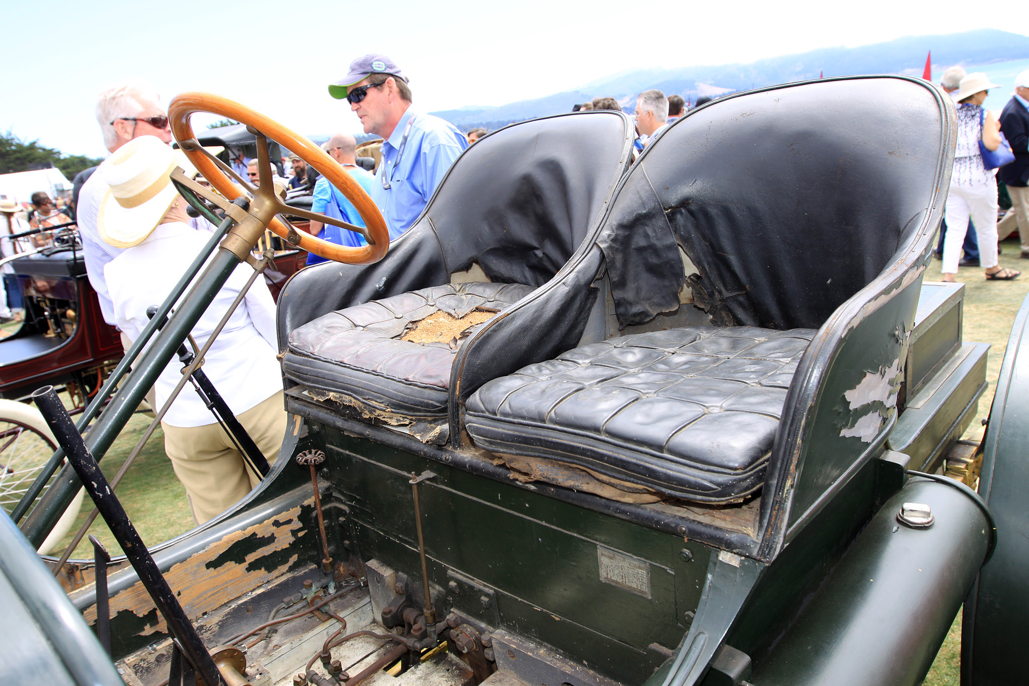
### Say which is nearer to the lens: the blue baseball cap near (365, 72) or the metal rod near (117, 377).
The metal rod.

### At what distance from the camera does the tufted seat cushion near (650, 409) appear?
1.26 m.

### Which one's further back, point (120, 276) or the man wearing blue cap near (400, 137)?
The man wearing blue cap near (400, 137).

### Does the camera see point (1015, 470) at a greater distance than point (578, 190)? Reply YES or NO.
NO.

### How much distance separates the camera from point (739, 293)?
1.75 m.

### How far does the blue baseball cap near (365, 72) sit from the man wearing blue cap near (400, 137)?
0.25 m.

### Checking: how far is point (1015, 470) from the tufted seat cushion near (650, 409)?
0.78 m.

